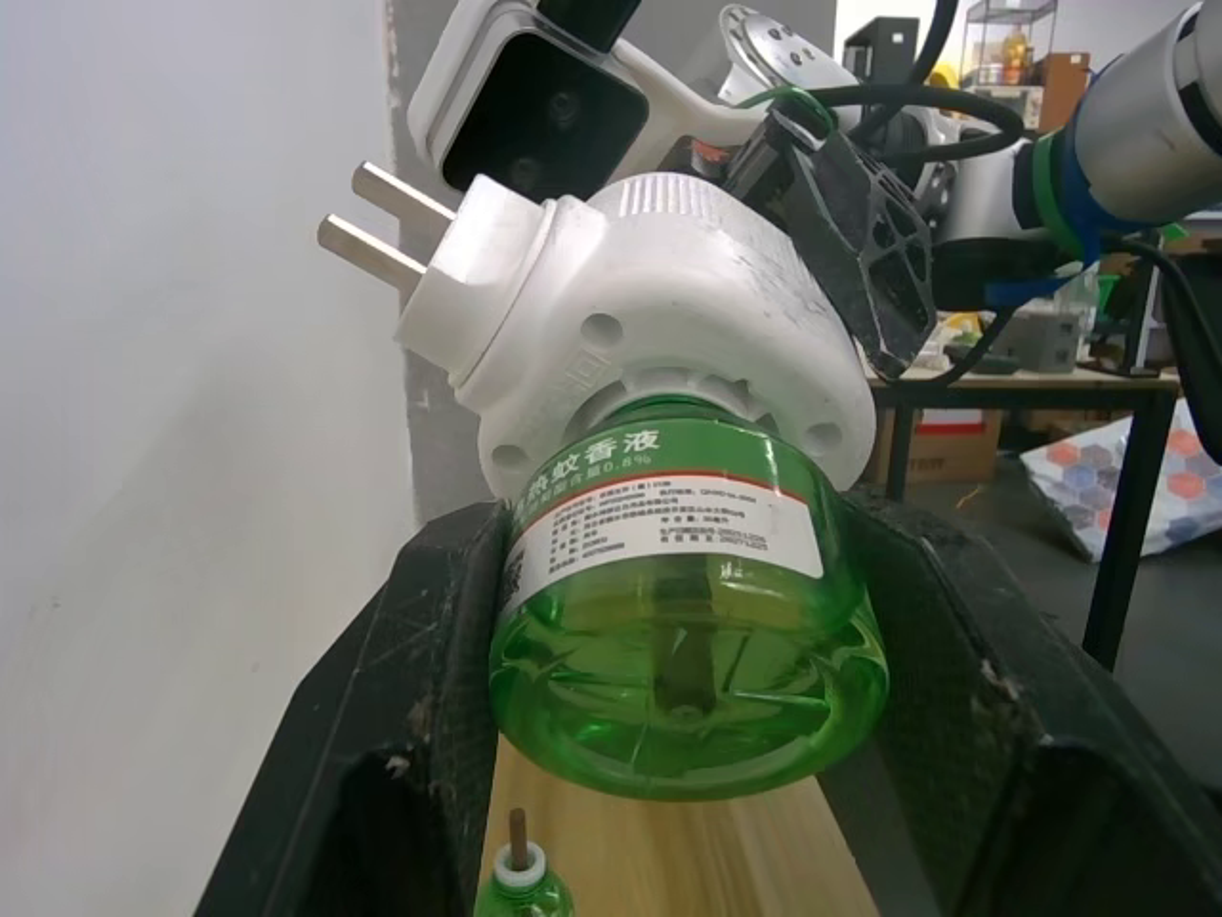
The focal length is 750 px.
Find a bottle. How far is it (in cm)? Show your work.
Position in the image: (745, 660)
Opposite edges: (503, 598), (867, 598)
Size in the image = 867 - 503 = 364 px
Physical size: about 3.7 cm
Distance from the camera = focal length * physical size / size in the image = 750 * 3.7 / 364 = 7.6 cm
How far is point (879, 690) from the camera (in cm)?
7.4
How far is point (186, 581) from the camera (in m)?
0.295
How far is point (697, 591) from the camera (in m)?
0.068
